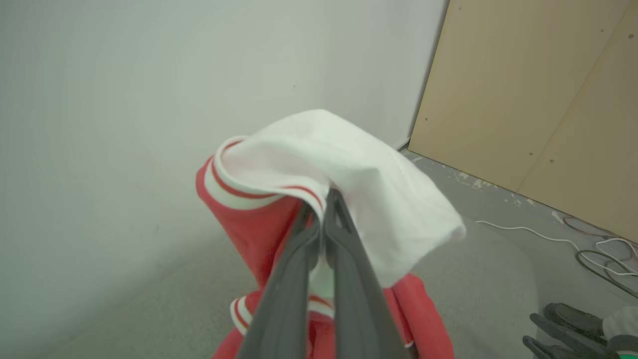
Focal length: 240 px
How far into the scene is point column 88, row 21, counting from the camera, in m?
Close to 0.302 metres.
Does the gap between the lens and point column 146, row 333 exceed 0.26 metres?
yes
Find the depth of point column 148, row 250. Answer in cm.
That's 50.0 centimetres.
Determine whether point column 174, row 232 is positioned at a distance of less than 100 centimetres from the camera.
yes
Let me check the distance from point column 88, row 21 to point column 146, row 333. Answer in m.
~0.437 metres
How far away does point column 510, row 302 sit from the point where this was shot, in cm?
I'd estimate 43.2 centimetres.
